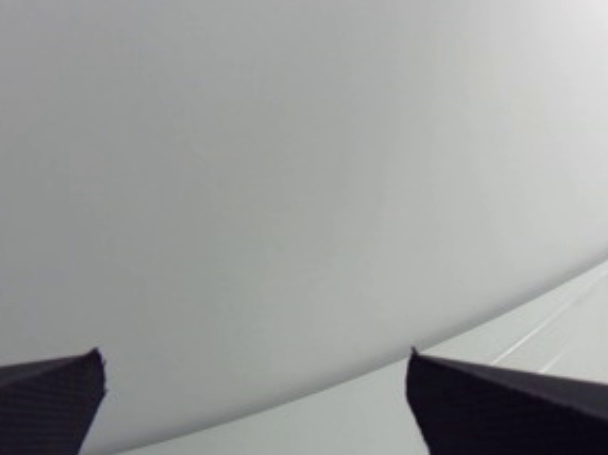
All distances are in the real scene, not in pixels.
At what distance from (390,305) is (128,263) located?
356 millimetres

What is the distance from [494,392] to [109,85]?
0.518 metres

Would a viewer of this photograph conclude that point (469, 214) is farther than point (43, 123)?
Yes

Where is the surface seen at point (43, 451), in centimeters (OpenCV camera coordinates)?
(-4.4, 3.9, 6.8)

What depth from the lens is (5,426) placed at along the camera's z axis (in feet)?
0.191

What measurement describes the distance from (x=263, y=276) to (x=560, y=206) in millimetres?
496

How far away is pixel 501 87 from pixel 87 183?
56.3 centimetres

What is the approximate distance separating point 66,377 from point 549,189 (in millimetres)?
763

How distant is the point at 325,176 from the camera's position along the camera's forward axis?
1.920 ft

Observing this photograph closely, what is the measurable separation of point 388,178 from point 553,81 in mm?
331

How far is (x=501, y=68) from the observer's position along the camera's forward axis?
622mm

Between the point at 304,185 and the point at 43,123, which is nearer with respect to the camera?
the point at 43,123

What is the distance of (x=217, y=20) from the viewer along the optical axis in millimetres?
505

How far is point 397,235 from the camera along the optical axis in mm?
634

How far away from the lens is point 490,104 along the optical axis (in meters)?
0.630

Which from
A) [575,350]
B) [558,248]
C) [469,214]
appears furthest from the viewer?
[558,248]

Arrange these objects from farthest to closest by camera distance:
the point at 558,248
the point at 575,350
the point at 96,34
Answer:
the point at 558,248 > the point at 96,34 > the point at 575,350

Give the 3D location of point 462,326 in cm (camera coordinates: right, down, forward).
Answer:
(24.9, 15.2, 70.6)

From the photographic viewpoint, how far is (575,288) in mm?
715

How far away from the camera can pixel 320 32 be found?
541mm

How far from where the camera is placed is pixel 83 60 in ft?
1.549

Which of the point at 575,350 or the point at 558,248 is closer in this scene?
the point at 575,350

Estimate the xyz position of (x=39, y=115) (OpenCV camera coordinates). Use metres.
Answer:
(-0.294, -0.130, 0.471)
